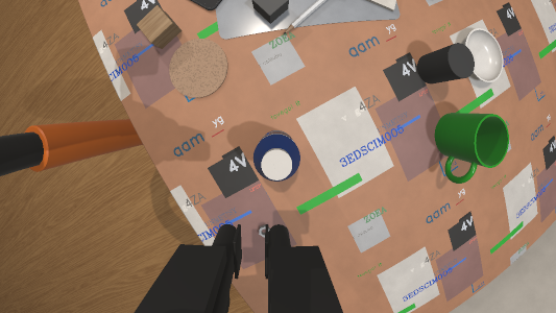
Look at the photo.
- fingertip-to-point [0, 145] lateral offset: 41cm to the left
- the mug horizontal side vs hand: right
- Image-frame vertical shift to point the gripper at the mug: up
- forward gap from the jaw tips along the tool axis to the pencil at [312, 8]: 23cm
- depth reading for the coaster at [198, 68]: 38cm
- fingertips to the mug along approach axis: 16cm
